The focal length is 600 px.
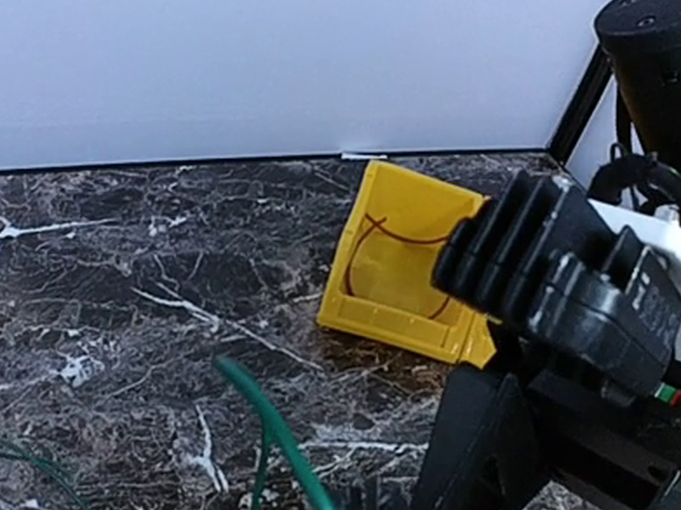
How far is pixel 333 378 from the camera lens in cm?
47.2

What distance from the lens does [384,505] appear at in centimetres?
8.8

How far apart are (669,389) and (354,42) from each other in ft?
1.910

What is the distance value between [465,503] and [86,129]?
549 mm

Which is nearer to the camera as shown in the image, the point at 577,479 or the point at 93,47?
the point at 577,479

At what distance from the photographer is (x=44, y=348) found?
0.413m

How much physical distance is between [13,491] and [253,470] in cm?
16.4

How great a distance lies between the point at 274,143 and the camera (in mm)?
698

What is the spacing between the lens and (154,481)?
14.42 inches

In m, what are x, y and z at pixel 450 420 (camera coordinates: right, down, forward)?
(0.031, 0.047, 0.164)

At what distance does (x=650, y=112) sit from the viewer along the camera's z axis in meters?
0.157

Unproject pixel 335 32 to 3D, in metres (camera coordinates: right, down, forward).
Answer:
(-0.006, -0.243, 0.623)

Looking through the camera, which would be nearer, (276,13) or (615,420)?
(615,420)

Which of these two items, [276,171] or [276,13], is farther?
[276,171]

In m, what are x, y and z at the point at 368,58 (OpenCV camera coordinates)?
(0.032, -0.227, 0.666)

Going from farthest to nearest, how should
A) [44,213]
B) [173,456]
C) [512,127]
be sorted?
1. [512,127]
2. [44,213]
3. [173,456]

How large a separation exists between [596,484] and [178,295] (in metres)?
0.390

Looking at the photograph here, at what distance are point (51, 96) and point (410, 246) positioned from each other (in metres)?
0.397

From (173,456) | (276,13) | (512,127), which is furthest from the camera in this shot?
(512,127)

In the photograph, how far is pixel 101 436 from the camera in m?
0.378

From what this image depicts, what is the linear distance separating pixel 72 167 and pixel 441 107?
47.1 centimetres

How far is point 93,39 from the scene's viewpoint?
51.2 cm

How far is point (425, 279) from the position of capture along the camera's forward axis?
1.916ft
